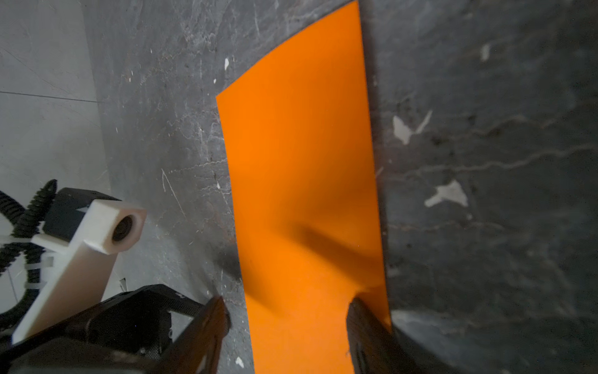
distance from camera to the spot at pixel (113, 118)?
Estimated at 33.6 cm.

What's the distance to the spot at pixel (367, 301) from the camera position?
The depth is 9.1 cm.

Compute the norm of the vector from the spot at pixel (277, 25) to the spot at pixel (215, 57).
5.6 cm

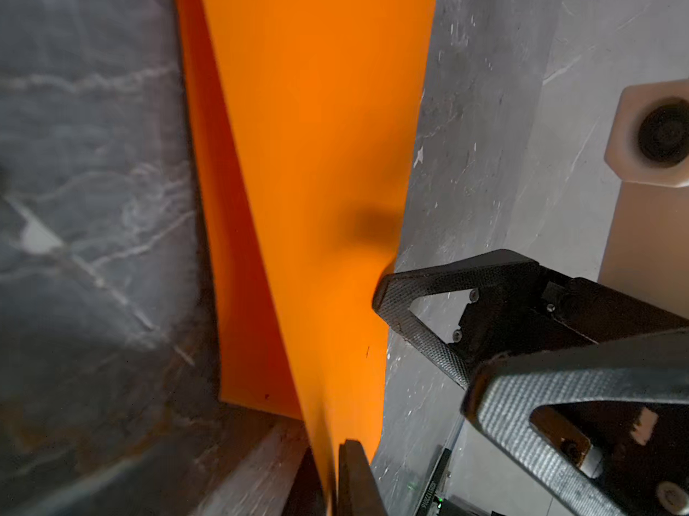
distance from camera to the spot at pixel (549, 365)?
Estimated at 9.1 cm.

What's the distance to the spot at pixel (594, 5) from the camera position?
The depth is 55.7 cm.

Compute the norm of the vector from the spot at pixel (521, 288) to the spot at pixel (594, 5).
60.6 cm

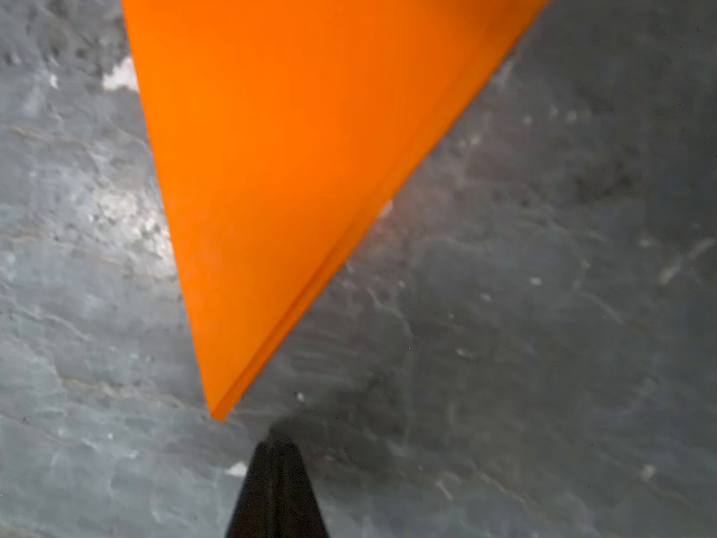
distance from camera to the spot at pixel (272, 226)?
Estimated at 7.5 cm.

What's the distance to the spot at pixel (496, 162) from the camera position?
The depth is 7.8 cm.

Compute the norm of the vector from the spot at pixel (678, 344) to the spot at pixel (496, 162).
5.2 cm

